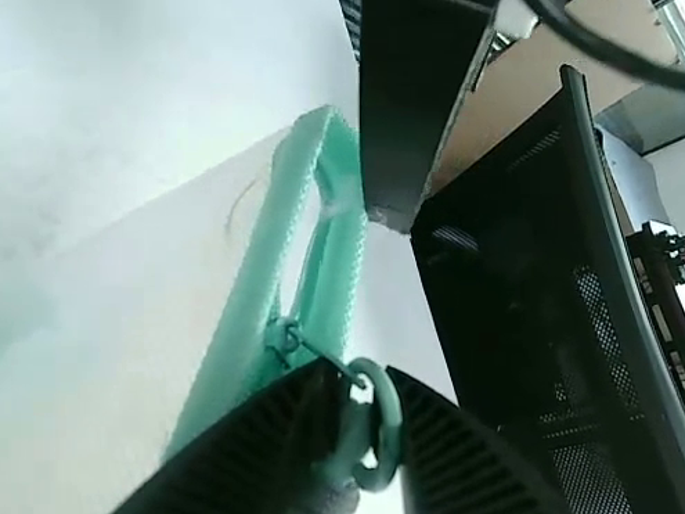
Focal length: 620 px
<question>how far away is pixel (421, 342) from the camera in this shot
(in centimeters) Leave out the unit.</question>
<answer>52.1</answer>
<question>Which is farther from the spot the photo was taken from, pixel (395, 424) or pixel (123, 176)?</question>
<answer>pixel (123, 176)</answer>
<question>Looking at this photo, is pixel (346, 56) farther from the camera than pixel (151, 259)? (yes/no)</question>
<answer>yes</answer>
<question>Taking pixel (220, 474) as the closer one, how much farther is pixel (56, 114) (centimeters)? Leave out the unit.</question>
<answer>24.1</answer>
